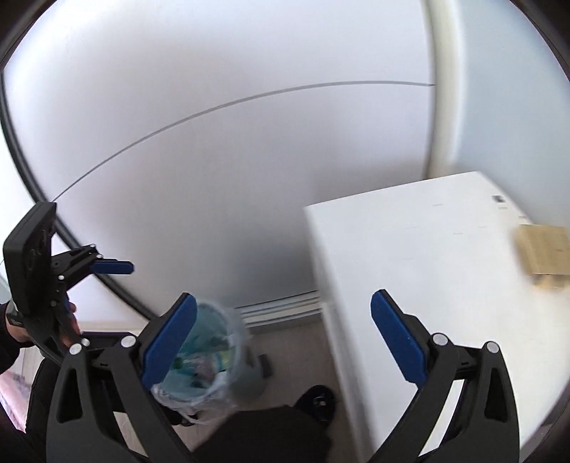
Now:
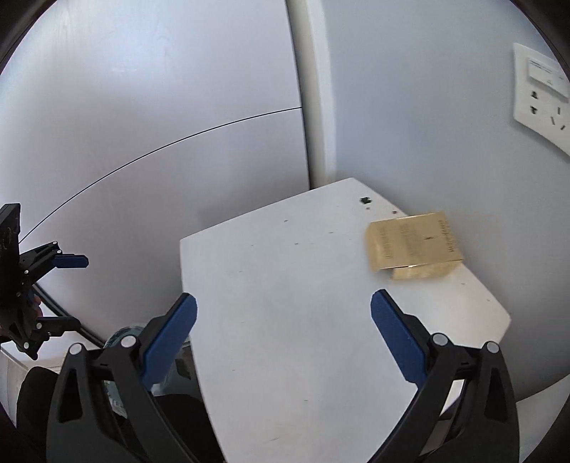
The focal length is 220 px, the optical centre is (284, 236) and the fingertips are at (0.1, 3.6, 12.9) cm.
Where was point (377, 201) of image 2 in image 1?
[508, 201]
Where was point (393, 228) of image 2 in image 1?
[537, 234]
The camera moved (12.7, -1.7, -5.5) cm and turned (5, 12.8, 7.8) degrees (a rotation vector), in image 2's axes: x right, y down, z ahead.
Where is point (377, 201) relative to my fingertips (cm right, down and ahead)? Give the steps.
Same point in image 1: (508, 201)
Lens distortion: too large to triangulate
Estimated depth ≈ 32.2 cm
Right of the camera ≈ 14.7 cm
Down from the camera ≈ -5.6 cm
Offset = (right, down, depth) - fingertips = (14.7, -5.6, 32.2) - (0.1, 3.6, 12.9) = (14.6, -9.2, 19.3) cm
Between the fingers? no
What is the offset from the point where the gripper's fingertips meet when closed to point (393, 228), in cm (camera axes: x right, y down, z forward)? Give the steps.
Same point in image 1: (537, 234)
Lens distortion: too large to triangulate
Estimated depth ≈ 23.0 cm
Right of the camera ≈ 12.5 cm
Down from the camera ≈ -0.9 cm
Offset = (right, down, depth) - fingertips = (12.5, -0.9, 23.0) - (0.1, 3.6, 12.9) = (12.4, -4.5, 10.1) cm
Between the fingers? no
